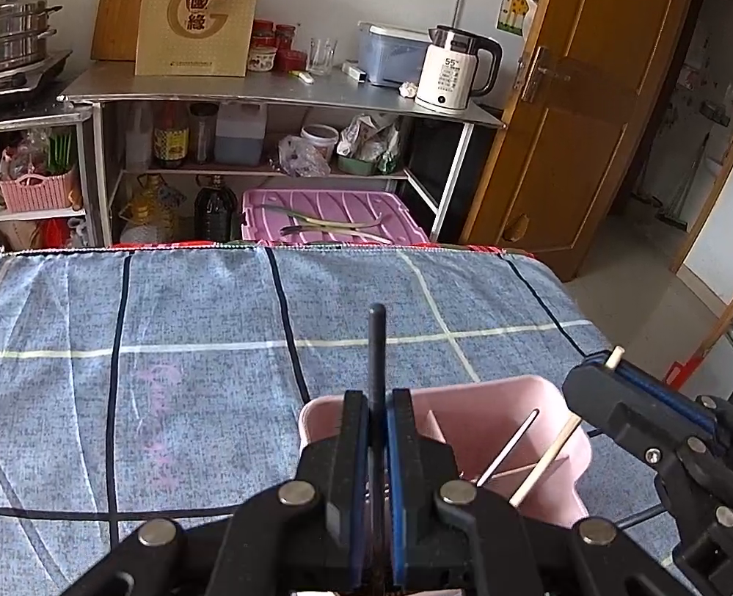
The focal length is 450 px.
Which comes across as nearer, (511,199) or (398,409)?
(398,409)

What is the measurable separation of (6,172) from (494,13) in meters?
1.684

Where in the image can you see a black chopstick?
[378,355]

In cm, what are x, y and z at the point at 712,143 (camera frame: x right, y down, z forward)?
(298.6, -131.4, 287.8)

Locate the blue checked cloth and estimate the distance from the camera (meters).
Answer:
(123, 369), 0.343 meters

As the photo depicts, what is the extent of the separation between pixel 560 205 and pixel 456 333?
4.471 feet

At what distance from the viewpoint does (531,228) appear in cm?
162.4

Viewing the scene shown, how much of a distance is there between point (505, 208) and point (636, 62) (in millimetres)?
776

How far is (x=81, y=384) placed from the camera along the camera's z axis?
1.049 feet

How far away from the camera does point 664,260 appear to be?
2.605 m

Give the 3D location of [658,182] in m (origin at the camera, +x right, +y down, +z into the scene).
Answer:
(2.385, -0.932, 3.048)

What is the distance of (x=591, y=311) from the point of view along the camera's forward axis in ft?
6.174

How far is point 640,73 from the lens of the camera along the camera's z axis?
4.321 ft

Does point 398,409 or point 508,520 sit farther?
point 398,409

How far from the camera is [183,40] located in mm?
963

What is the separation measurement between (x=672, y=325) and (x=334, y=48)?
6.806ft

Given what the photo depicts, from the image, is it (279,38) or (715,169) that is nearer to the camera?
(279,38)

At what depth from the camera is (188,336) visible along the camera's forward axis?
1.265 ft

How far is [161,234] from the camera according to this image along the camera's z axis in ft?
4.413
